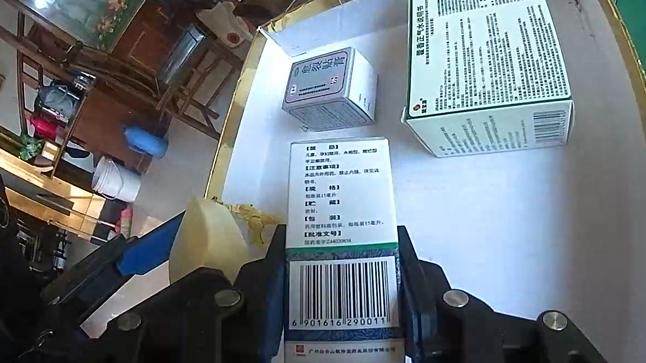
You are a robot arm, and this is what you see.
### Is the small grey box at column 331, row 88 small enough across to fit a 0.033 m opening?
no

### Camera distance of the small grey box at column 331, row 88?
~0.179 m

